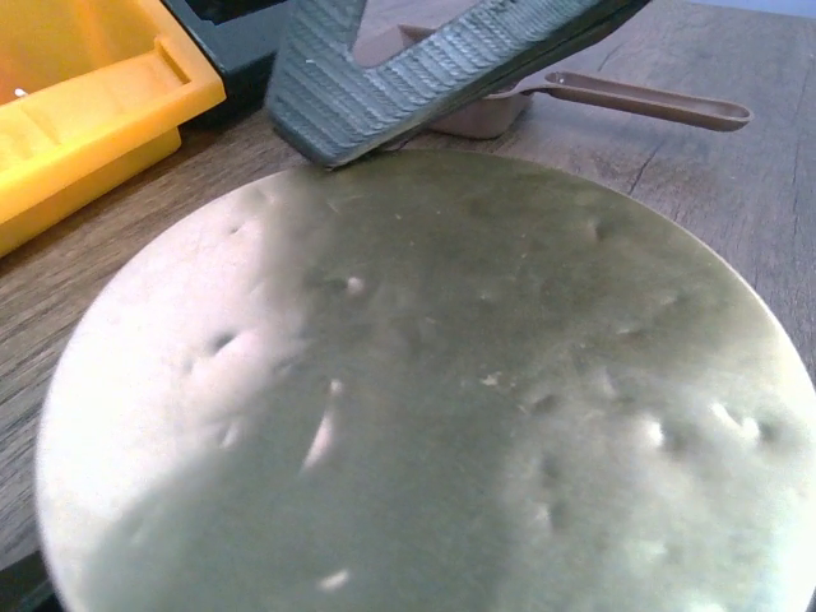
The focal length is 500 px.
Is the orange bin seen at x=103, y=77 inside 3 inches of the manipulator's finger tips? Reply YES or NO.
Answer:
NO
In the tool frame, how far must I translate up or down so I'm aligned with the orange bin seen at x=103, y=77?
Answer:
up by 2.9 inches
